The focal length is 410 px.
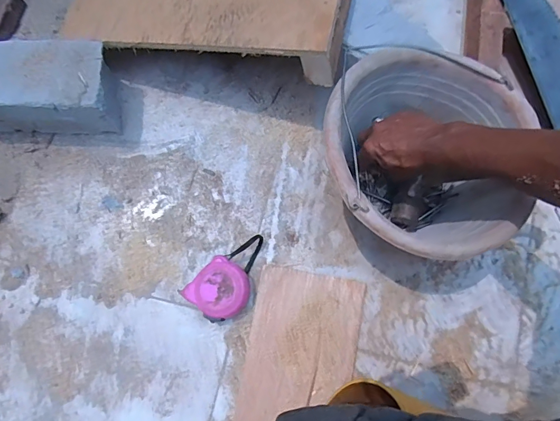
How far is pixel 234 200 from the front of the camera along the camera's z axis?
0.629 m

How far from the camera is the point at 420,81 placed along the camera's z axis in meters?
0.538

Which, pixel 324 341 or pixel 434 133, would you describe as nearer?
pixel 434 133

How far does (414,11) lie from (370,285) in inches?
19.04

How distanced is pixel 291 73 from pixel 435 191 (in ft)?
0.957

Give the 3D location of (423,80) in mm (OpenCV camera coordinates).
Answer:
(187, -168, 536)

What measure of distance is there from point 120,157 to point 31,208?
0.149 meters

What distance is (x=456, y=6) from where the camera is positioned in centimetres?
71.4

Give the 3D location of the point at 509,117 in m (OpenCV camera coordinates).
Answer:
(0.285, -0.116, 0.513)

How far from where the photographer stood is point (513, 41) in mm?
621

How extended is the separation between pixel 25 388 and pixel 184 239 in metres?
0.292

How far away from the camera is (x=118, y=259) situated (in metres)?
0.607

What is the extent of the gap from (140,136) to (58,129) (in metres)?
0.126

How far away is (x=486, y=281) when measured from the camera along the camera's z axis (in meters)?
0.608

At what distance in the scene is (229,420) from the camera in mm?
561

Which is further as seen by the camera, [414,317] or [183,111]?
[183,111]

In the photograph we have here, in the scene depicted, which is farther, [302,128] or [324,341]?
[302,128]

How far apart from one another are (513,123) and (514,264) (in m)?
0.222

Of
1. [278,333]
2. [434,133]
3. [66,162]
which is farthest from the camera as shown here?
[66,162]

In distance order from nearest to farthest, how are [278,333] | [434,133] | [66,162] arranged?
[434,133] < [278,333] < [66,162]

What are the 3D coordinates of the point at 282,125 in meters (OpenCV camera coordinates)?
(0.005, -0.135, 0.657)

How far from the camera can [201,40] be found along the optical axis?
0.542 meters

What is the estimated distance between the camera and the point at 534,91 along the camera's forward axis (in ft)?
2.048
